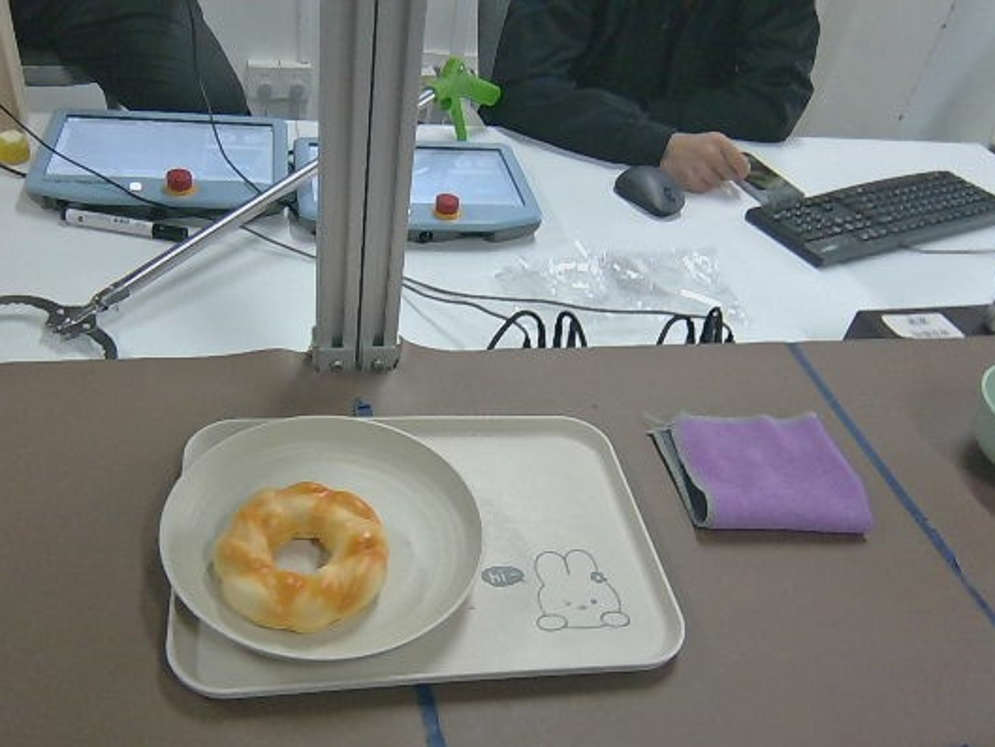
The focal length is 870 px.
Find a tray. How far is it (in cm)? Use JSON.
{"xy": [572, 593], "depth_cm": 56.4}
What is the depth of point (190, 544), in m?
0.53
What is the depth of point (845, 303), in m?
1.06
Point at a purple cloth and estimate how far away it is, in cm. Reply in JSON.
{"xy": [747, 471], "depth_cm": 64.9}
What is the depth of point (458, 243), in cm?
106.0
